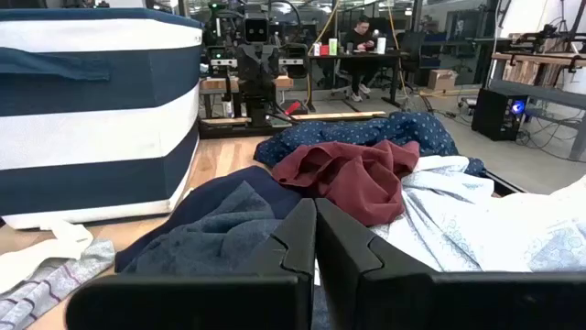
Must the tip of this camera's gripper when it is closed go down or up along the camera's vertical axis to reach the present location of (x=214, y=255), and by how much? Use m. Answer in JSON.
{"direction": "down", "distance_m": 0.060}

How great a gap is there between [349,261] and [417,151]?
0.366 meters

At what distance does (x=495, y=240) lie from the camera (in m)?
0.237

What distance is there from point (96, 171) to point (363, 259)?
16.06 inches

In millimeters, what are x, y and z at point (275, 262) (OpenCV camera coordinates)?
(-4, 20, 62)

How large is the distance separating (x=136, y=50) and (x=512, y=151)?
330.9 centimetres

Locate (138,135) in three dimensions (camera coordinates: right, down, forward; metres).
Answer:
(-0.188, -0.036, 0.365)

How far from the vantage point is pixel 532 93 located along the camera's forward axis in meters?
2.841

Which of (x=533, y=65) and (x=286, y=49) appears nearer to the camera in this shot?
(x=286, y=49)

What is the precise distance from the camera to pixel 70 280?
0.312m

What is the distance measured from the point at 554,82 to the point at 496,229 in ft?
12.008

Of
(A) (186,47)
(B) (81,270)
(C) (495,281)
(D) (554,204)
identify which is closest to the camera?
(C) (495,281)

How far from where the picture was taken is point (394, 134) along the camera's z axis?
0.444m

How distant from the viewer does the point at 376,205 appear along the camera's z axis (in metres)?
0.302

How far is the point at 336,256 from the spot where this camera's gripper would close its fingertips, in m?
0.034

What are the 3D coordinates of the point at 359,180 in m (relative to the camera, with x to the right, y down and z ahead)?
(0.070, 0.016, 0.312)

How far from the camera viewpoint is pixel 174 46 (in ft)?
1.236

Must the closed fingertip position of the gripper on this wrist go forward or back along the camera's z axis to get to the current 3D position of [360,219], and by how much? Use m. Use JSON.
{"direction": "forward", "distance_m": 0.193}

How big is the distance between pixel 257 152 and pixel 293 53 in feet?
0.669

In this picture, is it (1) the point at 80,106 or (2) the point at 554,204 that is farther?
(1) the point at 80,106

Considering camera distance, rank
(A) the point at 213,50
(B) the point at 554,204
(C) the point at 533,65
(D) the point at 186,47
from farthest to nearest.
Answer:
1. (C) the point at 533,65
2. (A) the point at 213,50
3. (D) the point at 186,47
4. (B) the point at 554,204

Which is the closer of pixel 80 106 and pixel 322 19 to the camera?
pixel 80 106

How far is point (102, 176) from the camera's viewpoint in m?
0.379

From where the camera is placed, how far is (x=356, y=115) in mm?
859

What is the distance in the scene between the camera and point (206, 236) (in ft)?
0.875

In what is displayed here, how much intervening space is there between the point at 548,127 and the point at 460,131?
76.7cm

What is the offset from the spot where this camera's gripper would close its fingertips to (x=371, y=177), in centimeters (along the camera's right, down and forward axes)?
(8.2, -0.4, 24.0)
